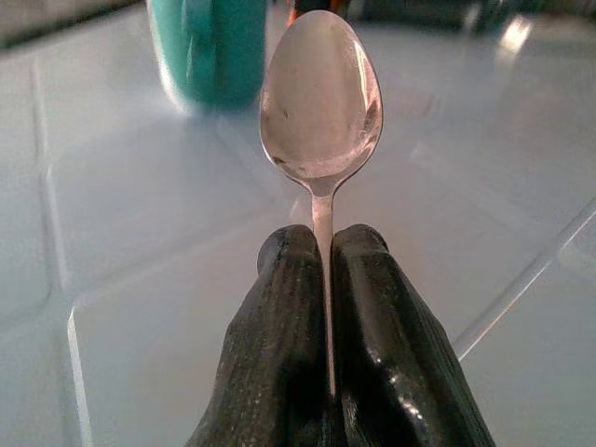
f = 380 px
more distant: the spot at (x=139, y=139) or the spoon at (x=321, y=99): spot at (x=139, y=139)
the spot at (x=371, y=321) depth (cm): 6.2
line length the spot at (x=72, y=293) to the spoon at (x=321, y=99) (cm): 11.8
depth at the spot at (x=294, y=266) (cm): 7.3
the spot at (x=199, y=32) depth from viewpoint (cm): 21.6
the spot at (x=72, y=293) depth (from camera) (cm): 14.2
